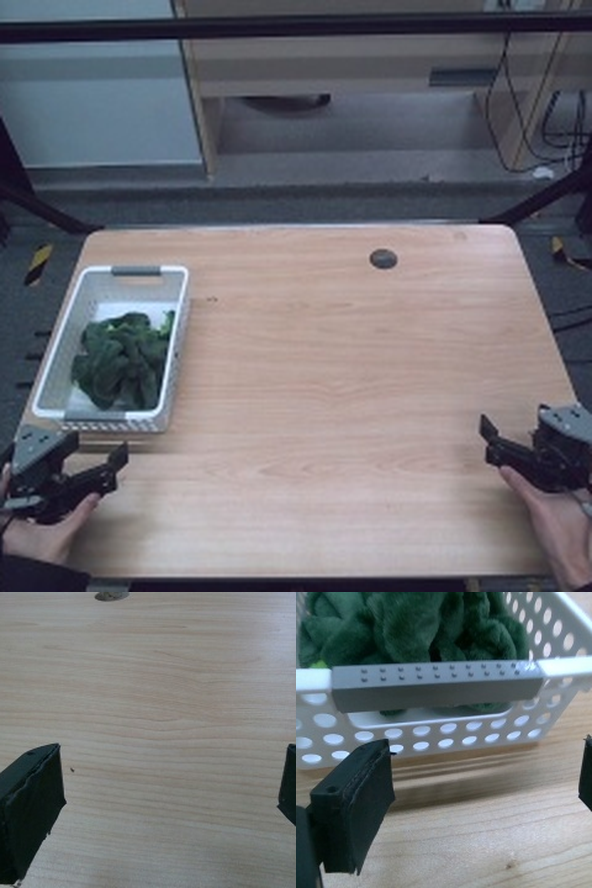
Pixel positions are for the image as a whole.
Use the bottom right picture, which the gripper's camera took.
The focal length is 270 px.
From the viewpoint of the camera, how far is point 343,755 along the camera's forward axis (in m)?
0.145

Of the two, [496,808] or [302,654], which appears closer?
[496,808]

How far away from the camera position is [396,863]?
0.131m

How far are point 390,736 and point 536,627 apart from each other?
0.400ft

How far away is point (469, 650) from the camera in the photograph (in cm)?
18.4

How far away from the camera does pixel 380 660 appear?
6.53 inches

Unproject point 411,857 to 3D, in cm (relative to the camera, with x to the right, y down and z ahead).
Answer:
(-1.6, 5.8, 13.3)

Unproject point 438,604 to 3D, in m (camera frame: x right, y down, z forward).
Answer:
(-0.003, -0.070, 0.138)

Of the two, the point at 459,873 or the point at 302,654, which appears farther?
the point at 302,654

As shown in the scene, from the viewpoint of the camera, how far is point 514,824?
0.147 m

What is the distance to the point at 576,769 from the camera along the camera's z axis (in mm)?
172

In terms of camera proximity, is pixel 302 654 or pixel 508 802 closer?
pixel 508 802

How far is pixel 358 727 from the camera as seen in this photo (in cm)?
12.9

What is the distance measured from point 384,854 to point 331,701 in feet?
0.255

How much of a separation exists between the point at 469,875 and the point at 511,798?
0.049m

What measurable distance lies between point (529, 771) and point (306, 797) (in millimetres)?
131

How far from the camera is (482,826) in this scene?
14.5cm
